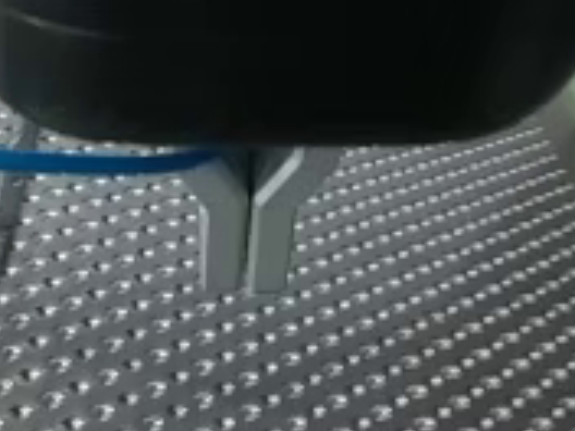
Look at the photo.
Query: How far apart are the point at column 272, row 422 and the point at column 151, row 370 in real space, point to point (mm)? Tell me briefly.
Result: 54 mm or so.
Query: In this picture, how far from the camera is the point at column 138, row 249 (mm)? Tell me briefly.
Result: About 476 mm from the camera.
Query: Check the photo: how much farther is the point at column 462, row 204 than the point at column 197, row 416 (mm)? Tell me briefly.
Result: Just about 237 mm.
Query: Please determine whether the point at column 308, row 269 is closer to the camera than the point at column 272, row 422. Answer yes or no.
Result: no
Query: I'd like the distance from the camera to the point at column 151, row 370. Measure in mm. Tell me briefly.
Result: 409 mm or so.
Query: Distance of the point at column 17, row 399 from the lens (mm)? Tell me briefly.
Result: About 368 mm.
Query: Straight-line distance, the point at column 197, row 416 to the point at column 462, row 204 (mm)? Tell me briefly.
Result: Looks like 290 mm.
